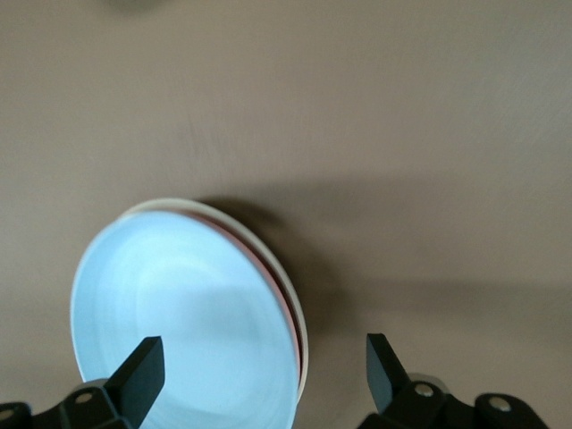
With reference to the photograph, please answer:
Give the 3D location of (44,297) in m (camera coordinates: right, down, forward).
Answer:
(-0.244, 0.081, 0.342)

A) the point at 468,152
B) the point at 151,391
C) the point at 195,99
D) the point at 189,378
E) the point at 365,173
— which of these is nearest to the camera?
the point at 151,391

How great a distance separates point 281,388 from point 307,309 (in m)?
0.05

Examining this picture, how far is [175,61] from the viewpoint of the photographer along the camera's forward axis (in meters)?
0.25

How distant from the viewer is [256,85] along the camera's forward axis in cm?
22.8

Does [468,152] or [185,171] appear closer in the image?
[468,152]

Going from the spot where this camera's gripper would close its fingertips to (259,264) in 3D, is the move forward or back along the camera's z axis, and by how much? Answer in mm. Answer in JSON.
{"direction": "forward", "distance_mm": 58}

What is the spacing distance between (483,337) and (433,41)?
6.71 inches

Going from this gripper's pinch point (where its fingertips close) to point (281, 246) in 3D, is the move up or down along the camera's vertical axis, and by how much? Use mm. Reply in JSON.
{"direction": "up", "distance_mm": 39}

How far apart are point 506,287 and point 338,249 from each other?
9.7 cm

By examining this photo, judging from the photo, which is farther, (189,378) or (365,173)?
(189,378)

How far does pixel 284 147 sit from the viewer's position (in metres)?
0.23

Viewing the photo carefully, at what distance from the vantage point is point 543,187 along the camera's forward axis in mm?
180

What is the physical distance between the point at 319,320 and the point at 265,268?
53mm

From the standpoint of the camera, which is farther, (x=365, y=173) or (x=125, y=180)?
(x=125, y=180)

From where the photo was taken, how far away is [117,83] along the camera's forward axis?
269mm

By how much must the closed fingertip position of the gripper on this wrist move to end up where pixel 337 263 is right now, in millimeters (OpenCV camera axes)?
(43, -29, 63)

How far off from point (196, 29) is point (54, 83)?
0.15 m

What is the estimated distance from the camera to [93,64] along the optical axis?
0.903 feet

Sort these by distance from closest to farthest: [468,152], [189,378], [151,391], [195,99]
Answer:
[151,391] < [468,152] < [195,99] < [189,378]

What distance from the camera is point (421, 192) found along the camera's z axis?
0.659ft

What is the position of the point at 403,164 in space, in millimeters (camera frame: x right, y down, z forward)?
(67, -30, 202)

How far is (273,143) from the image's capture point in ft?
0.76

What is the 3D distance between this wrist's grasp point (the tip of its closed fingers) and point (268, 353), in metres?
0.08

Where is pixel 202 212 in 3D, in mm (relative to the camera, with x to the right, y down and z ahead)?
(-61, -3, 248)

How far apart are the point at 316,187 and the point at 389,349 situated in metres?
0.12

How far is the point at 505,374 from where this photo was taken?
0.20 meters
